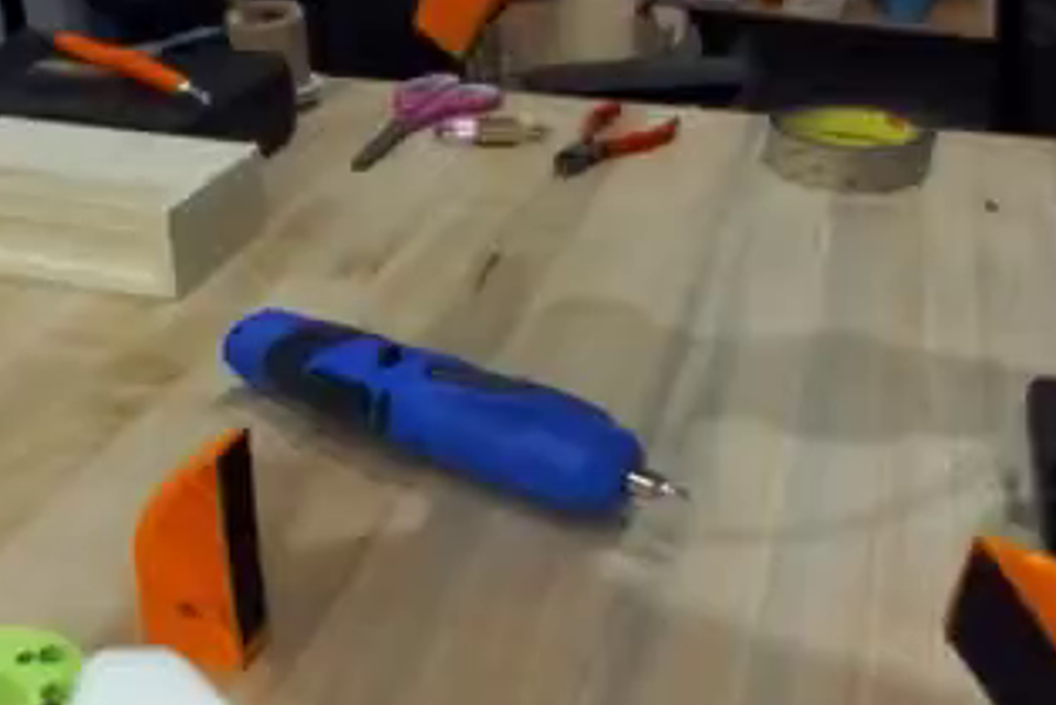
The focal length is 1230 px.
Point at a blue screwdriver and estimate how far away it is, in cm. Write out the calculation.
Location: (497, 430)
Edges: (439, 462), (475, 367)
Size in pixels = √((475 - 439)² + (462 - 367)²) = 102 px
Actual size ≈ 4.1 cm
Depth = focal length · actual size / size in pixels = 1230 · 4.1 / 102 = 49.4 cm
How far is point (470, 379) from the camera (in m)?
0.50
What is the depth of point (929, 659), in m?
0.42
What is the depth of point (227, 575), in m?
0.40
